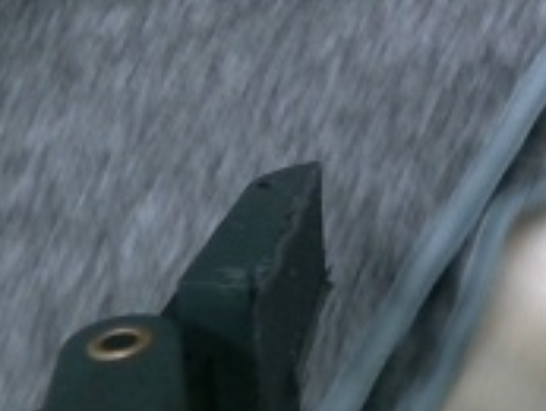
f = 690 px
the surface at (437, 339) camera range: 0.120 metres
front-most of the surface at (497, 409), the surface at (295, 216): The surface at (295, 216)
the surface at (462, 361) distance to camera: 0.120 metres
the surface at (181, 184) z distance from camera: 0.136 metres
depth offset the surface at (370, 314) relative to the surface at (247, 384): 0.048 metres
